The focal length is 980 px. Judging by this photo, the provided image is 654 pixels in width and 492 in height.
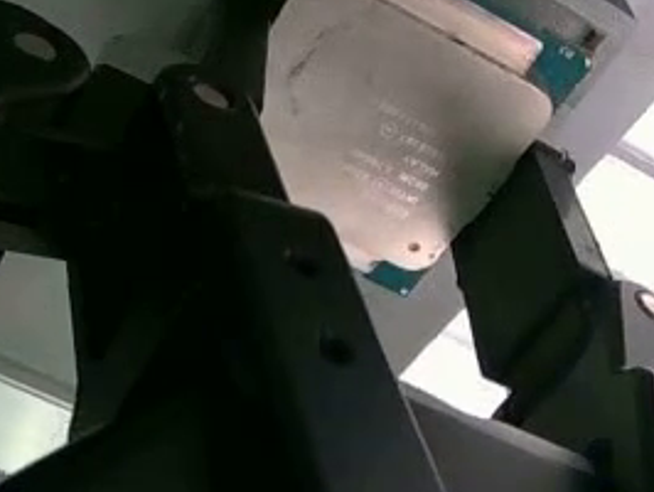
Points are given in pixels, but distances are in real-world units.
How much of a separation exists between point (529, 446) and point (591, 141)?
0.092 metres

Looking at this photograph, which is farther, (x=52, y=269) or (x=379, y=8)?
(x=52, y=269)

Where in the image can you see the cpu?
[392,126]

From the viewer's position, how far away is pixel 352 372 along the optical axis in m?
0.080

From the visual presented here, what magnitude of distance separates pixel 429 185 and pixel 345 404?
8.0cm

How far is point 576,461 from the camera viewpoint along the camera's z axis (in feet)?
0.319

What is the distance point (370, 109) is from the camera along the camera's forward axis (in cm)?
14.4

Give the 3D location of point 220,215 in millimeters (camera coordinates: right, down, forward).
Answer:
(-10, -3, 91)

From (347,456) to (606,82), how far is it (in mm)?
114

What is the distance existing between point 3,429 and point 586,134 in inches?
6.02

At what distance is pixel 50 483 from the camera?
7.0 centimetres

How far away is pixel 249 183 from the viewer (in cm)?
10.1

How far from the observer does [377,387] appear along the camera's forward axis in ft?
0.265

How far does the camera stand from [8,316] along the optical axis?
0.678ft

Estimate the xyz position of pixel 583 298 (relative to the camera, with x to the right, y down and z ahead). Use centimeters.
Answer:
(3.3, 0.7, 12.8)

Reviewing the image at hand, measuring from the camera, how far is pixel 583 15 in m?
0.149

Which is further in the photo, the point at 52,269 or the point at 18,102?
the point at 52,269
